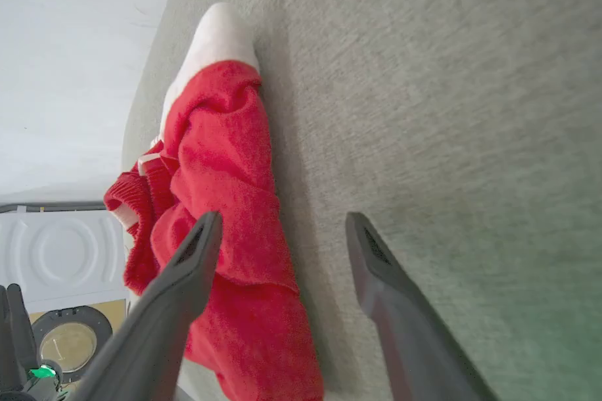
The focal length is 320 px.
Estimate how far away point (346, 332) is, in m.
0.123
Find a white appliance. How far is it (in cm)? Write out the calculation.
Pixel: (41, 260)
Edge pixels: (44, 212), (45, 311)
Apparent span = √((45 − 44)² + (311 − 212)²) = 99 px
Physical span ≈ 43.9 cm
Distance from the camera = focal length × physical span / apparent span = 320 × 43.9 / 99 = 141.9 cm
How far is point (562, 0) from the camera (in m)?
0.065
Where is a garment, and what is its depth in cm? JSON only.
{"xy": [221, 173], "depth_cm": 13.6}
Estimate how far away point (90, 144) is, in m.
1.040
